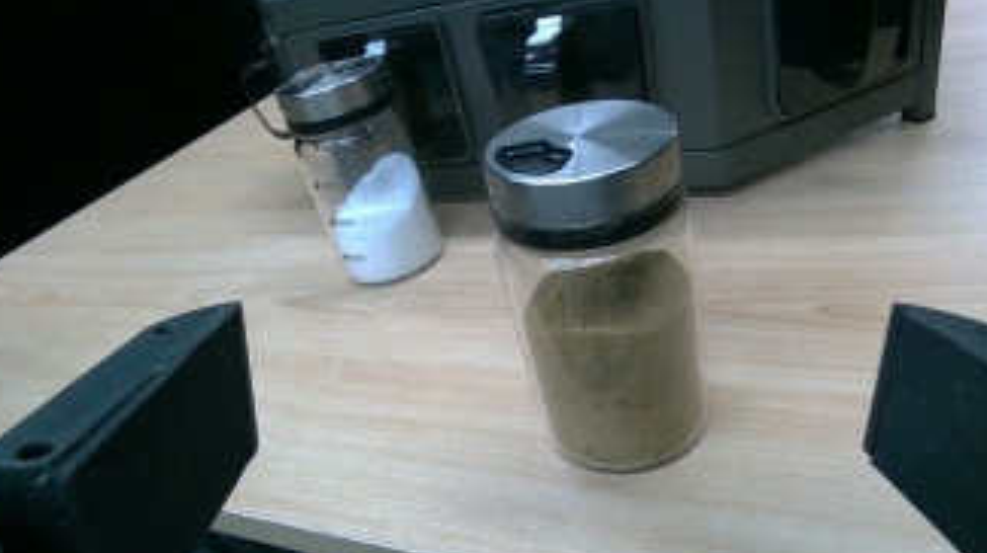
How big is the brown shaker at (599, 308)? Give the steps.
Real size ≈ 14.1 cm
Edges: (575, 105), (619, 470)
Size in the image = √((619 − 575)² + (470 − 105)²) = 368 px
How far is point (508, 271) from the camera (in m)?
0.238
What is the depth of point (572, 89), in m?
0.404
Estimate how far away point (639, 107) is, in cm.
23.1
